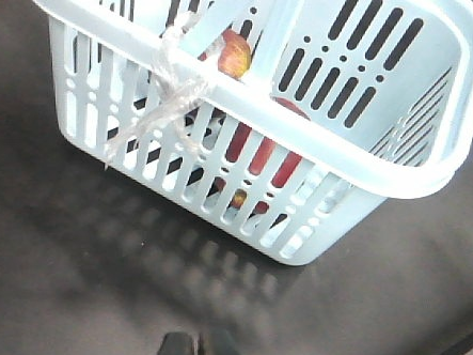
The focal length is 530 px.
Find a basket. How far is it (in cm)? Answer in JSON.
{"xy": [385, 75], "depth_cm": 41.2}
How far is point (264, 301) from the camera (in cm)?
38.0
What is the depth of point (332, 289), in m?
0.398
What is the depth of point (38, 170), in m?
0.392
